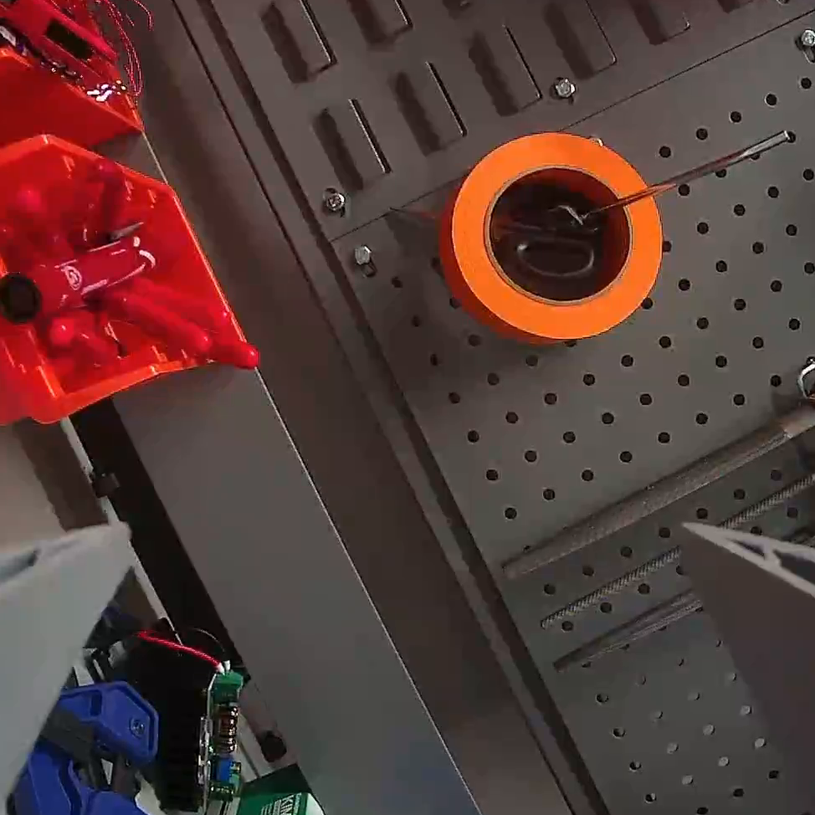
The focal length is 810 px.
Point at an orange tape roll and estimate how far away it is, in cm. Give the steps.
Position in the image: (536, 276)
Opposite edges: (439, 244), (660, 230)
Apparent size = √((660 − 439)² + (244 − 230)²) = 221 px
Physical size ≈ 12.4 cm
Depth = focal length × physical size ÷ apparent size = 810 × 12.4 ÷ 221 = 45.4 cm
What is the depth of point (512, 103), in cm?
48.1
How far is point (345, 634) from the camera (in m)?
0.448
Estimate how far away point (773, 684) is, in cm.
8.7
